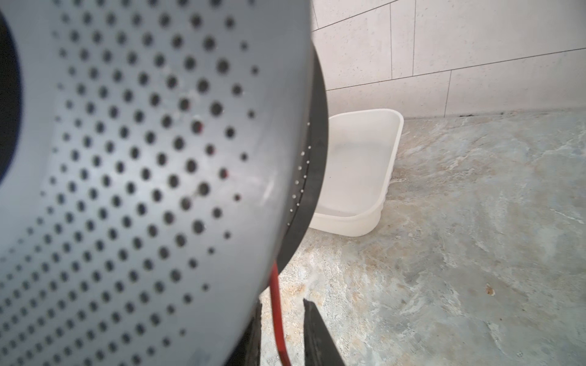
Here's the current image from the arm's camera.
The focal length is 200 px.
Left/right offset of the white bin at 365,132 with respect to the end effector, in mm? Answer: 178 millimeters to the right.
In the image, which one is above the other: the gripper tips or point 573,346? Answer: The gripper tips appear above point 573,346 in the image.
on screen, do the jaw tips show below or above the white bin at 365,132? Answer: In the photo, the jaw tips are below the white bin at 365,132.
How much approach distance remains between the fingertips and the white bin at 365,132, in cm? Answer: 37.6 centimeters more.
